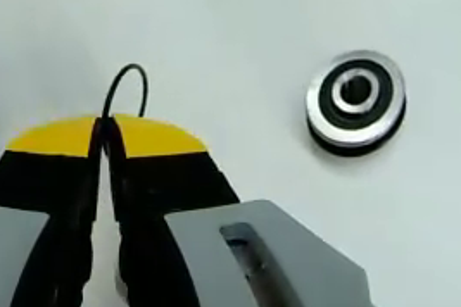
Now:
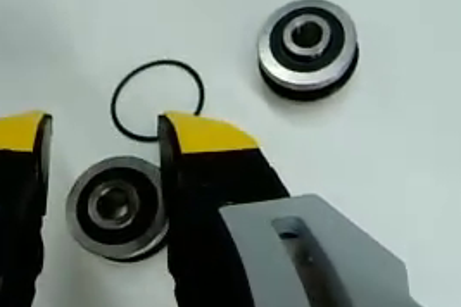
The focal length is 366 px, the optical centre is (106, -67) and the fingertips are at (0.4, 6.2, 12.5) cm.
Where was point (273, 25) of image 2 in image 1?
[321, 80]
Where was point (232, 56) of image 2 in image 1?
[277, 107]
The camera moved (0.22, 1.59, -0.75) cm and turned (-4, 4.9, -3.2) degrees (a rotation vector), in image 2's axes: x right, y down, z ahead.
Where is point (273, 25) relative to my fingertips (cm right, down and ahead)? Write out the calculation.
In image 1: (321, 80)
Lens distortion: too large to triangulate
Depth by eye ≈ 13.6 cm
Right of the camera ≈ 6.9 cm
Down from the camera ≈ 3.8 cm
Offset = (right, down, depth) - fingertips = (6.9, 3.8, 13.6) - (0.4, 6.2, 12.5) = (6.5, -2.4, 1.1) cm
Between the fingers? no
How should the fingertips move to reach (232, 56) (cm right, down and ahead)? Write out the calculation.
In image 1: (277, 107)
Lens distortion: too large to triangulate
Depth by eye ≈ 15.3 cm
Right of the camera ≈ 5.7 cm
Down from the camera ≈ 5.6 cm
Offset = (right, down, depth) - fingertips = (5.7, 5.6, 15.3) - (0.4, 6.2, 12.5) = (5.3, -0.6, 2.8) cm
Between the fingers? no
